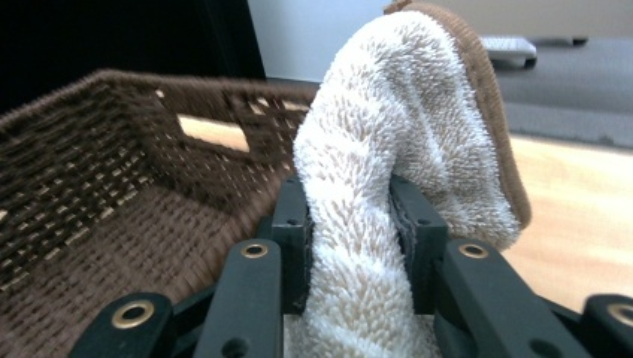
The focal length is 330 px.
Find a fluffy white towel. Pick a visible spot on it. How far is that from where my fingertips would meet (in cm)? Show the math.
Where the fingertips would meet: pixel (341, 203), depth ≈ 11.2 cm
Fluffy white towel: pixel (403, 127), depth ≈ 9.3 cm
Ahead = object depth - fingertip depth = 9.3 - 11.2 = -1.9 cm
Right of the fingertips ≈ 1.6 cm
Down from the fingertips ≈ -2.3 cm
Total distance = sqrt(ahead^2 + right^2 + down^2) = sqrt((-1.9)^2 + 1.6^2 + (-2.3)^2) = 3.4 cm
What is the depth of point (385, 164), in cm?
9.1
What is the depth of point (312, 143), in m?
0.09
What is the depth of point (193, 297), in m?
0.07
